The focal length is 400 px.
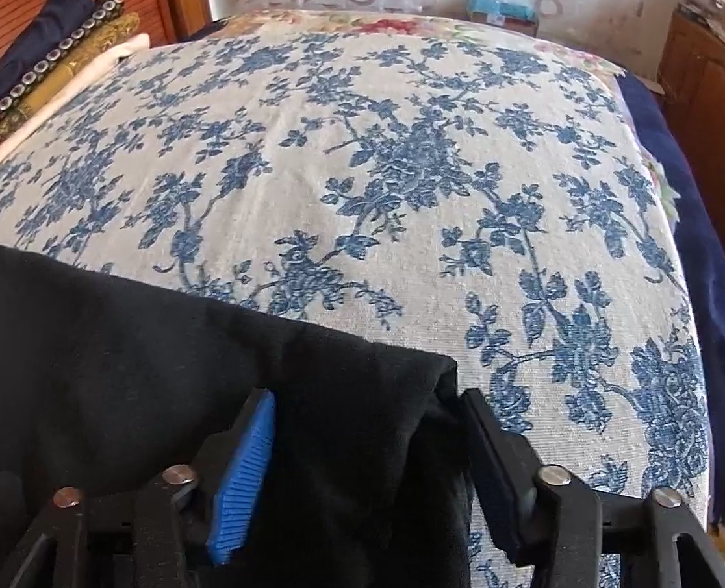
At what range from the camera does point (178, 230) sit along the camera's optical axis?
0.598 ft

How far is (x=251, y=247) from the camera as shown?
17.2 centimetres

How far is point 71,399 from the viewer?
112 millimetres

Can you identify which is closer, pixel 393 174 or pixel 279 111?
pixel 393 174

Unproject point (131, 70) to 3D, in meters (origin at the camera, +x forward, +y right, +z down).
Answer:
(0.350, -0.264, -0.256)

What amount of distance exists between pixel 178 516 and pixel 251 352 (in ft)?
0.221

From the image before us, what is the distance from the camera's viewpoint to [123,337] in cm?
12.6

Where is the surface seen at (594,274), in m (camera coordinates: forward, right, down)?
(0.155, 0.102, -0.009)

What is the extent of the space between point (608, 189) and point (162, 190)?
25.1 centimetres

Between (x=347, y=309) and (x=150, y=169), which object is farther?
(x=150, y=169)

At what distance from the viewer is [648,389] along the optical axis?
0.405 feet

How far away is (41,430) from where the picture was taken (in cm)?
10.4

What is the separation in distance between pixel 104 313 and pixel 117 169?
0.471 feet

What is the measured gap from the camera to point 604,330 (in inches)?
5.49

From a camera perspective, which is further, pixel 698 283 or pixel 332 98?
pixel 698 283

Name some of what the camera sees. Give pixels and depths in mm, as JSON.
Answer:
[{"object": "blue floral bedspread", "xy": [408, 177], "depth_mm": 194}]

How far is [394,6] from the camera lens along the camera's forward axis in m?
1.671

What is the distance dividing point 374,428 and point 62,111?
45.9 centimetres
